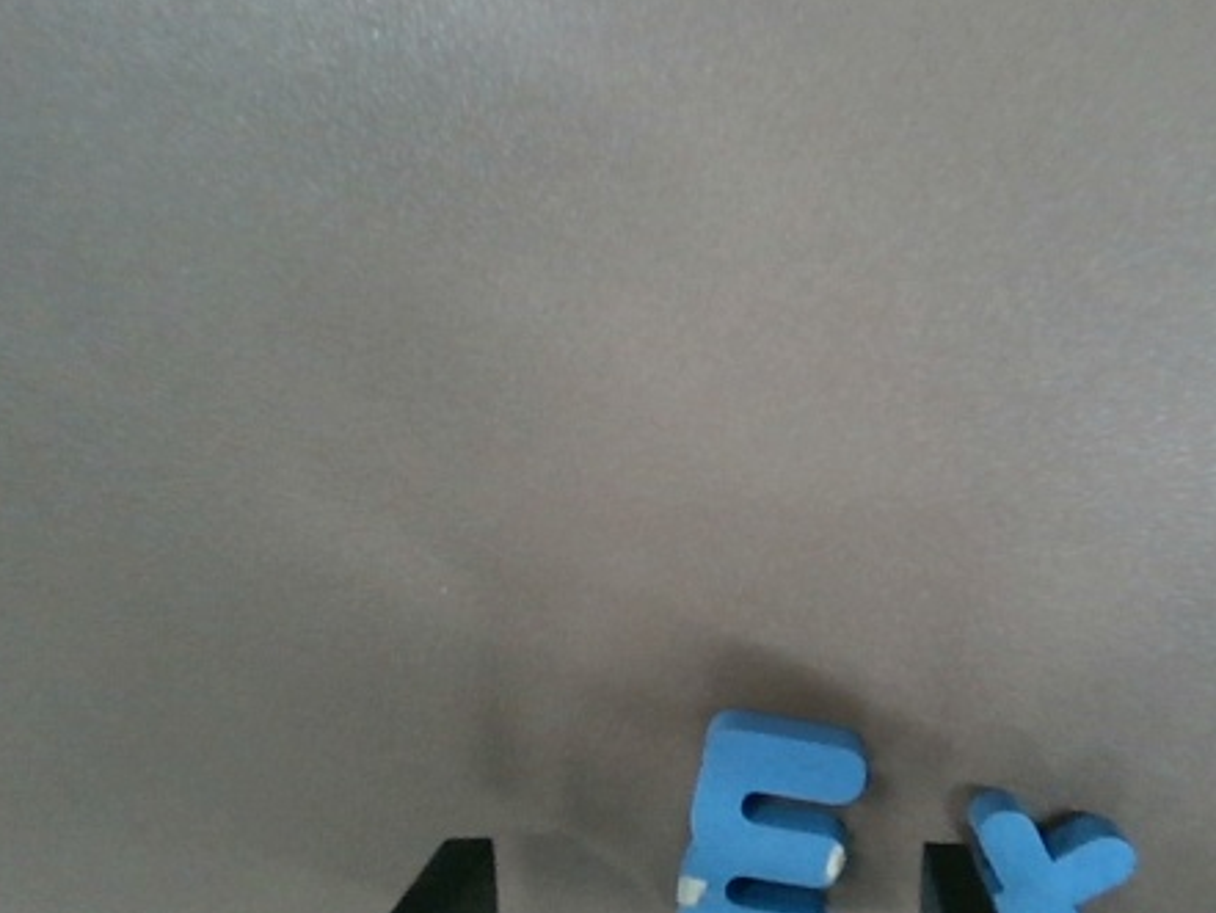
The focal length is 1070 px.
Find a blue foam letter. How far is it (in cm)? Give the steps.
Location: (759, 870)
Endpoints: (694, 821), (844, 854)
Apparent span = sqrt((844 - 694)^2 + (854 - 821)^2) = 154 px
True span: about 2.3 cm
Depth = focal length * true span / apparent span = 1070 * 2.3 / 154 = 16.0 cm
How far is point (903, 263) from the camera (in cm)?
14.6
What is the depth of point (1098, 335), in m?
0.149
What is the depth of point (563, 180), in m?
0.143
